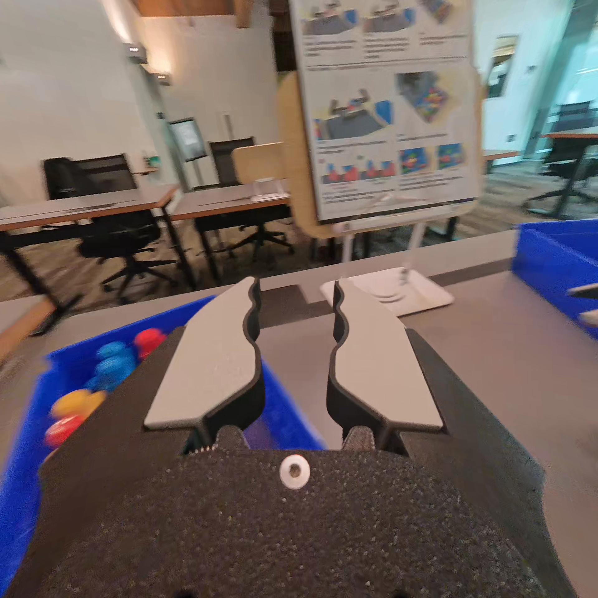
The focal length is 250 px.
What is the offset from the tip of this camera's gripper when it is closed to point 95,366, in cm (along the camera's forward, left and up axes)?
(18.8, 26.8, -9.8)

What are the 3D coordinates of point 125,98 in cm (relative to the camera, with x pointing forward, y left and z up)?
(336.5, 232.4, 268.4)

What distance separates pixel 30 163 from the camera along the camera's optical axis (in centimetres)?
345.8

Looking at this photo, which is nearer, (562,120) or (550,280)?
(550,280)

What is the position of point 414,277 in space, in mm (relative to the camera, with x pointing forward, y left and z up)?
(560, -257, 47)

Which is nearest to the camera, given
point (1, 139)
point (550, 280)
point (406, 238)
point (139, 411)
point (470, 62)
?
point (139, 411)

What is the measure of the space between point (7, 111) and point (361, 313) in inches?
210.25

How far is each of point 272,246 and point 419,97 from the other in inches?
93.13

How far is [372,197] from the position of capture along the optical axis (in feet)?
1.335

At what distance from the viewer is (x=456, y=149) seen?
41.2 centimetres

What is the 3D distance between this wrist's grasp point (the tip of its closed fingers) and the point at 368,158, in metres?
0.346

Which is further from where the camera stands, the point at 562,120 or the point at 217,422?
the point at 562,120

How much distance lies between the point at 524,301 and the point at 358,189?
0.372 meters

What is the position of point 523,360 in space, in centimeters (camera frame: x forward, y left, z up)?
(35.5, -31.7, -8.7)

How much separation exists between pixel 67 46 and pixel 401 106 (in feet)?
15.699

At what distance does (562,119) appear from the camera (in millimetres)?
2641

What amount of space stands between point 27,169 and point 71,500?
539.1cm

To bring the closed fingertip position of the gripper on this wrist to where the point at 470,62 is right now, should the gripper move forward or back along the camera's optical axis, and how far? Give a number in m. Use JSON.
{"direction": "forward", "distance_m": 0.246}

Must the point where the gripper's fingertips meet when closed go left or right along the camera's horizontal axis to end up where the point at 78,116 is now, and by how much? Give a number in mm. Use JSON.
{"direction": "left", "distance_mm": 2925}

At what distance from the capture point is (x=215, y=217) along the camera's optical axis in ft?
5.382

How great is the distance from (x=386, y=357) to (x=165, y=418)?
64mm

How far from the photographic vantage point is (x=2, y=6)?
274.7 cm

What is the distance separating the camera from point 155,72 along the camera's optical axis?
15.398 ft

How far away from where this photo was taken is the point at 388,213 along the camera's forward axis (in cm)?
41.7

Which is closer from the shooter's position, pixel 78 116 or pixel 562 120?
pixel 562 120

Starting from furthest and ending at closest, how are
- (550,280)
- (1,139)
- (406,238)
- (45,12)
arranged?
(1,139)
(45,12)
(406,238)
(550,280)

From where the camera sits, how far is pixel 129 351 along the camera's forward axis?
328mm
